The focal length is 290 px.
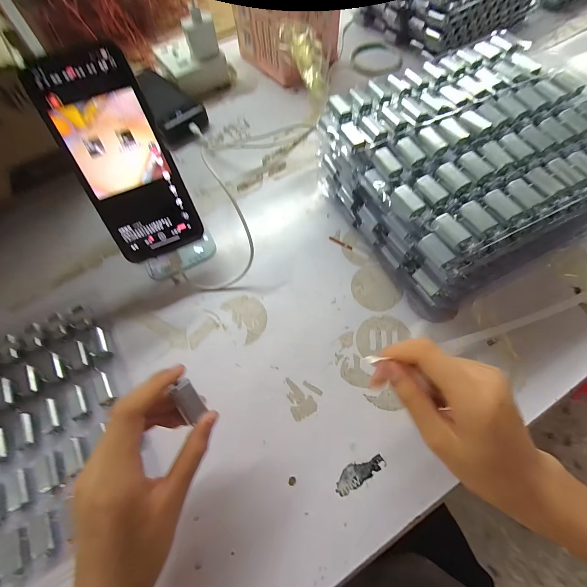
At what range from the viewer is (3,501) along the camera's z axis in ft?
0.77

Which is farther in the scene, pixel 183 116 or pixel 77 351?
pixel 183 116

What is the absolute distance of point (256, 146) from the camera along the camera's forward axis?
41.1cm

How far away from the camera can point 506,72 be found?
11.76 inches

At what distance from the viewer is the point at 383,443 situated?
9.96 inches

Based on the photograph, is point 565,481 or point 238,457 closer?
point 565,481

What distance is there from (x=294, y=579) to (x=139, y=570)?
12.0 centimetres

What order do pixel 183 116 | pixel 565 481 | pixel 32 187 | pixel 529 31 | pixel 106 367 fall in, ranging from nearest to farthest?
pixel 565 481 < pixel 106 367 < pixel 32 187 < pixel 183 116 < pixel 529 31

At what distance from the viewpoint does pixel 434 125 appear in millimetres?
270

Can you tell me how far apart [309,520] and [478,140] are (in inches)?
14.01

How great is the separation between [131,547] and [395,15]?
0.70m

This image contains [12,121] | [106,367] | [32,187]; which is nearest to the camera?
[106,367]

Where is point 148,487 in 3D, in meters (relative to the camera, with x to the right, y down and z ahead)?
(-0.082, 0.110, 0.165)

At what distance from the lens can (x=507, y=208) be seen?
0.744 feet

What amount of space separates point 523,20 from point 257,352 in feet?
2.41

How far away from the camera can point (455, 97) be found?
287mm

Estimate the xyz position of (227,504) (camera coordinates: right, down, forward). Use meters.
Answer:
(-0.054, 0.172, 0.238)

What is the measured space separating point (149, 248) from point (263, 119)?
0.28 meters

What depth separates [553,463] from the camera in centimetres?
18.7

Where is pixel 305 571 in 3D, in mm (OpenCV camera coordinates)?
(9, 210, 220)

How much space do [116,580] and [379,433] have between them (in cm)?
20.1

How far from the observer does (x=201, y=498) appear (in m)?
0.24

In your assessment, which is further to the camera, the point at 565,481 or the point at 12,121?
the point at 12,121
